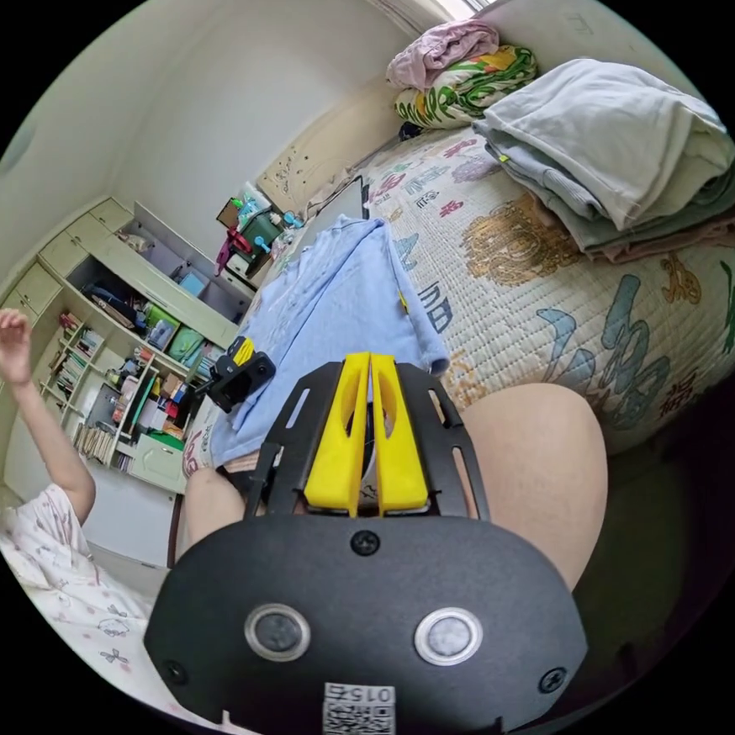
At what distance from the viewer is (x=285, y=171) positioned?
3.892 metres

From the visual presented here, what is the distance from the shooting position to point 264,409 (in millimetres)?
894

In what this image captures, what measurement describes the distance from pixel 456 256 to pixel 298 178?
17.172ft

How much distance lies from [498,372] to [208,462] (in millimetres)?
1523

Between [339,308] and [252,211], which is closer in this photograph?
[339,308]

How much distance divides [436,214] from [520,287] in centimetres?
60.2

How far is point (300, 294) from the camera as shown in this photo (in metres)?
1.225

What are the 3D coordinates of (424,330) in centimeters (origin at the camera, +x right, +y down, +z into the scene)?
(13.6, -9.0, 56.0)

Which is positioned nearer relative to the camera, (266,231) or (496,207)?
(496,207)

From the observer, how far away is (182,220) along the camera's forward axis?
14.325 ft

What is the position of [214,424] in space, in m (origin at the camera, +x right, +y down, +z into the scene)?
(-1.003, 0.373, 1.371)

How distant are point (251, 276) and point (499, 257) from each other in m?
5.422

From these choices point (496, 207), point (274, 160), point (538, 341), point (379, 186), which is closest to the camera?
point (538, 341)

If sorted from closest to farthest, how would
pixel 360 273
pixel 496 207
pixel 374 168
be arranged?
pixel 496 207 → pixel 360 273 → pixel 374 168

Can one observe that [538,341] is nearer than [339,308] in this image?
Yes

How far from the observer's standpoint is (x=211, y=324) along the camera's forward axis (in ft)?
18.310

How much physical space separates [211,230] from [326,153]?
11.249 ft

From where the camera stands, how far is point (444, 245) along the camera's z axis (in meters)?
0.703

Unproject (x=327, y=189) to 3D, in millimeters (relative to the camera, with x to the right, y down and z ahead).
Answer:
(-741, -3240, 3654)

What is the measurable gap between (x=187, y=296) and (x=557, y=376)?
725.3cm

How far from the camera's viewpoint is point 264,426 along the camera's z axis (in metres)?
0.836

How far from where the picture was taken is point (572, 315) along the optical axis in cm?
35.6

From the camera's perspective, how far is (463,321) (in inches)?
20.62
